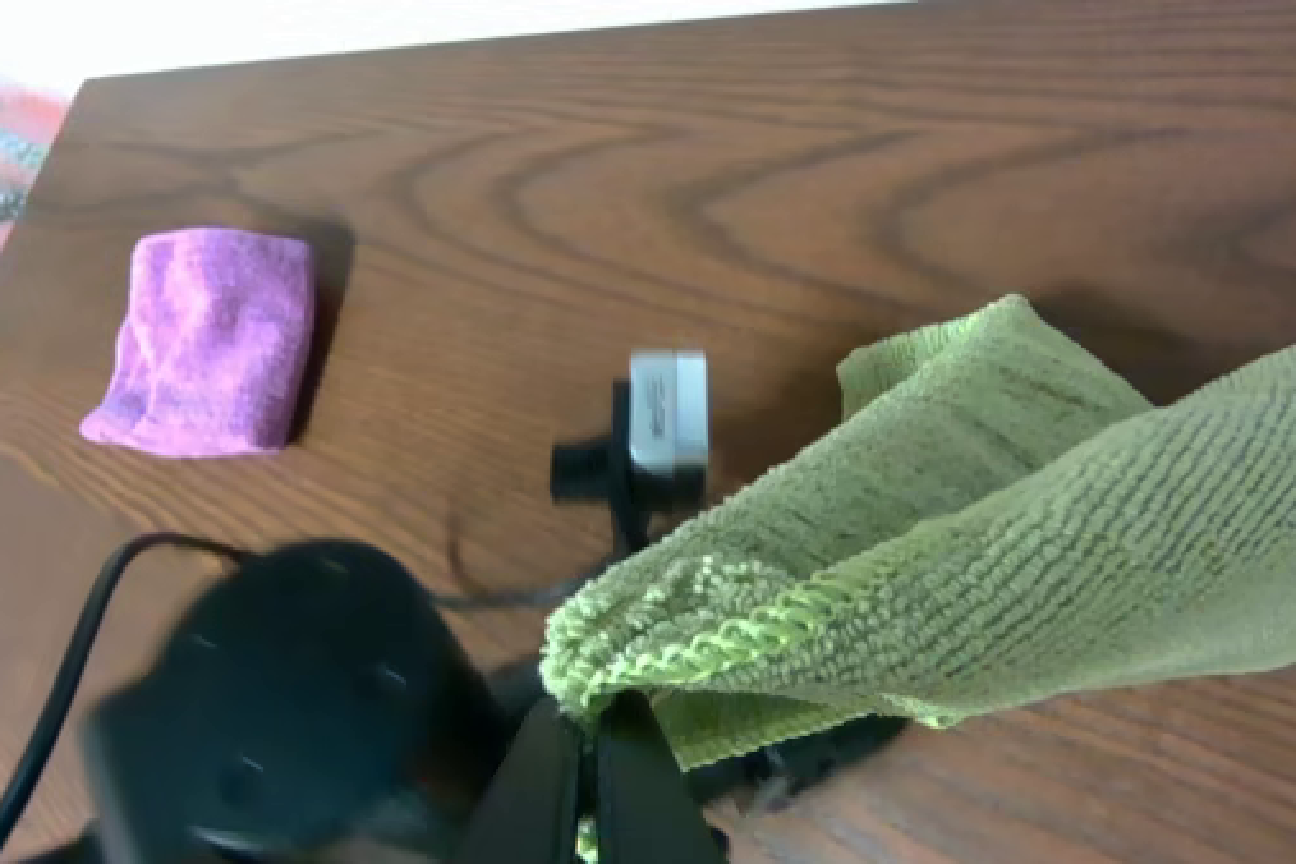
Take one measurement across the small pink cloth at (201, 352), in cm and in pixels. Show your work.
Real span ~ 13.1 cm
Edge pixels: (179, 457), (229, 230)
Span in the image = sqrt((229 - 179)**2 + (457 - 230)**2) = 232 px
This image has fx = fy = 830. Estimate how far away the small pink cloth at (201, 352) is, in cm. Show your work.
Depth = focal length * real span / span in the image = 830 * 13.1 / 232 = 46.9 cm
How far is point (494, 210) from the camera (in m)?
0.439
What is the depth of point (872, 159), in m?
0.334
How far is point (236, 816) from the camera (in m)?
0.133
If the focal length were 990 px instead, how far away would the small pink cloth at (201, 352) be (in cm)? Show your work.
Depth = focal length * real span / span in the image = 990 * 13.1 / 232 = 55.9 cm
